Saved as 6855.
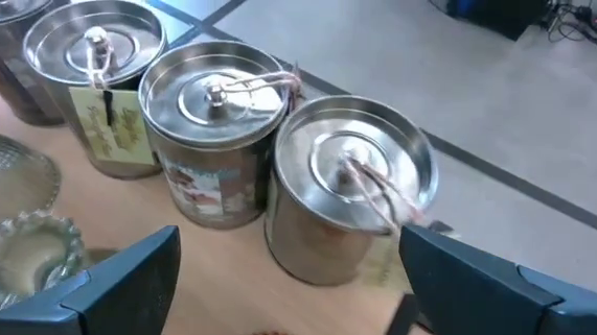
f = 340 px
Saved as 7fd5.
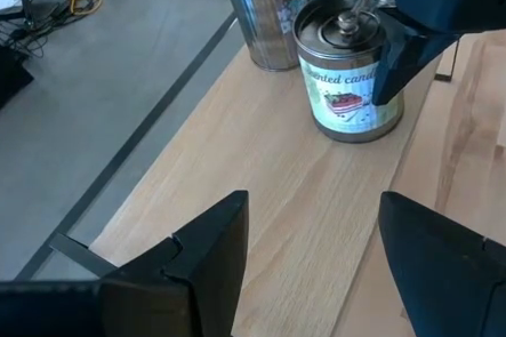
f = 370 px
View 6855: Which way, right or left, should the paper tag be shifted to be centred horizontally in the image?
right
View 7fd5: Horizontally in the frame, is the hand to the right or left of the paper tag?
left
